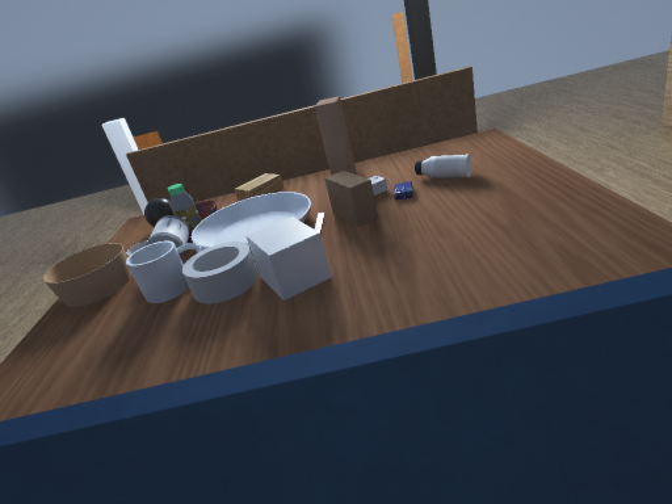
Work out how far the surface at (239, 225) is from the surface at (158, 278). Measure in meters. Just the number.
0.267
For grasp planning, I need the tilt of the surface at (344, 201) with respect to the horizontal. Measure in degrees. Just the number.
90
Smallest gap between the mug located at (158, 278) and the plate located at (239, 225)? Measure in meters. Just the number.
0.030
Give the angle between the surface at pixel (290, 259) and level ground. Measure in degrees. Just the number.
90
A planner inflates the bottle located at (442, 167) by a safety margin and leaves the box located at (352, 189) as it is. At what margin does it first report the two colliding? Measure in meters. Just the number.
0.152
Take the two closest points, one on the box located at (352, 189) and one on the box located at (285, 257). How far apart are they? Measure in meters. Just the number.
0.121
